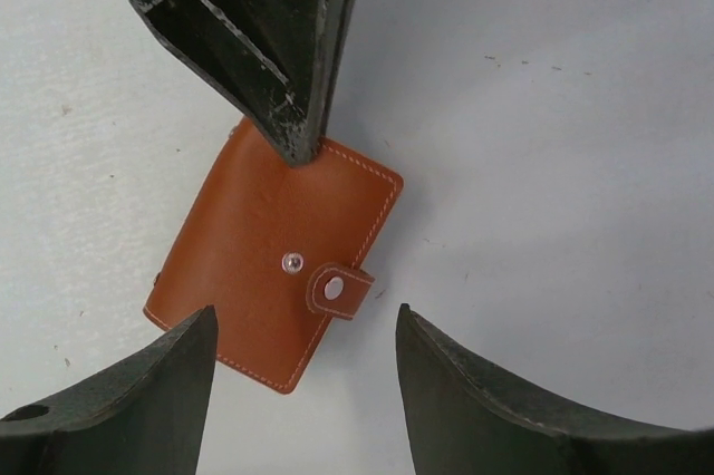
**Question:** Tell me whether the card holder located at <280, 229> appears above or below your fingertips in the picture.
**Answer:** above

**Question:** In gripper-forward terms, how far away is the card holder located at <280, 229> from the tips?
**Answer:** 55 mm

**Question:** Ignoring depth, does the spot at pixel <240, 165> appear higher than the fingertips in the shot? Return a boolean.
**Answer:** true

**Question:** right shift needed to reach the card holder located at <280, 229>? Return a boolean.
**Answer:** false

